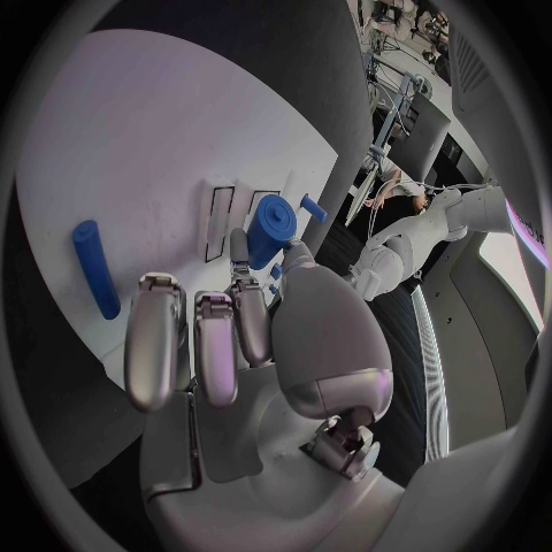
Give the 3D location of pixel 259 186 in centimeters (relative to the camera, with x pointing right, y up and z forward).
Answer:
(-1.0, 5.9, 12.2)

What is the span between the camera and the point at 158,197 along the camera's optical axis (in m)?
0.07

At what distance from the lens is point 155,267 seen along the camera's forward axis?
0.318 ft

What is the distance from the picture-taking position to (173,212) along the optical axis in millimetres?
89

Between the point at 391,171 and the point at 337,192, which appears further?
the point at 391,171

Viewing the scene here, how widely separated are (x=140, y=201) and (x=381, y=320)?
187.0 cm

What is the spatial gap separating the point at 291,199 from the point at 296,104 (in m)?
0.10

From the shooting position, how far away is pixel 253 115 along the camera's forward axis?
9.3 centimetres

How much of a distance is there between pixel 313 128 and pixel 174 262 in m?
0.20

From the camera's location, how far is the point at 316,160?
20.7cm

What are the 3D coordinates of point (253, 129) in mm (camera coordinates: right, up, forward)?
(-14, 92, 101)

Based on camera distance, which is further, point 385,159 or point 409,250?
point 385,159

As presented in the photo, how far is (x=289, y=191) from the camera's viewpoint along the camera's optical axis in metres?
0.19

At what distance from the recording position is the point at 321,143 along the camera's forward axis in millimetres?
190

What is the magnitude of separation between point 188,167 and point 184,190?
1.3 cm

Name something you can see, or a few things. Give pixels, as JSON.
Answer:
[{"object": "blue peg", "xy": [94, 268]}]

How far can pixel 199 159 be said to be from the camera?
8.3 centimetres
